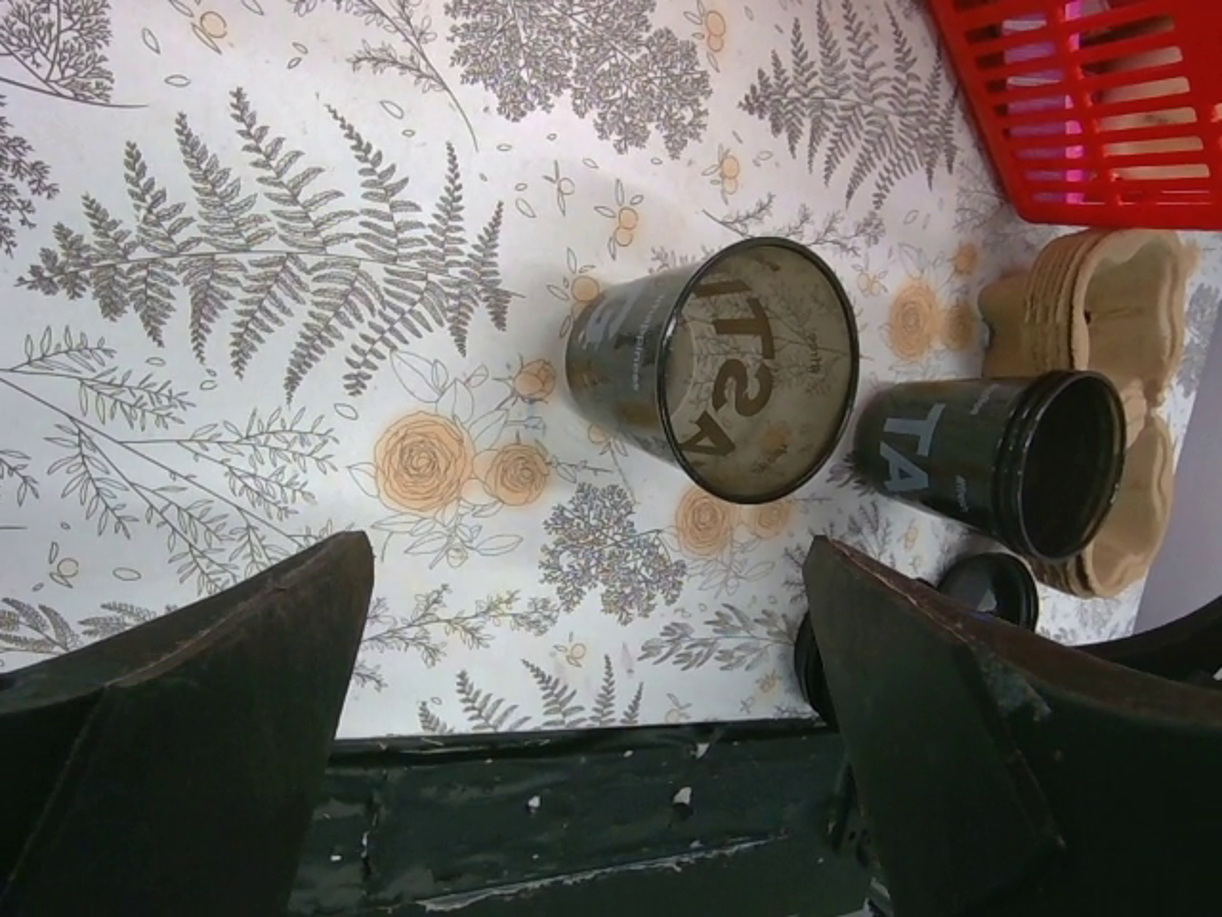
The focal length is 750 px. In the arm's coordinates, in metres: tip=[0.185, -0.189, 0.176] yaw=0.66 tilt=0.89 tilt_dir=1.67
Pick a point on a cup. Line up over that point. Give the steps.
Cup: at (718, 362)
Going straight down, the gripper lands at: (362, 456)
Gap right in the picture ≈ 0.145 m
Gap up in the picture ≈ 0.033 m
Picture right, in the arm's axes = (cos(yaw), sin(yaw)) = (cos(0.66), sin(0.66)) = (0.790, 0.613)
Picture up, in the arm's axes = (-sin(yaw), cos(yaw)) = (-0.613, 0.790)
Move = gap right × picture right + gap up × picture up = 0.145 × (0.790, 0.613) + 0.033 × (-0.613, 0.790) = (0.094, 0.115) m
New position = tip + move = (0.185, -0.189) + (0.094, 0.115) = (0.279, -0.074) m
Length of the move = √(0.094² + 0.115²) = 0.149 m
Lined up to begin with (within 0.02 m)? 0.149 ≥ 0.02, so no
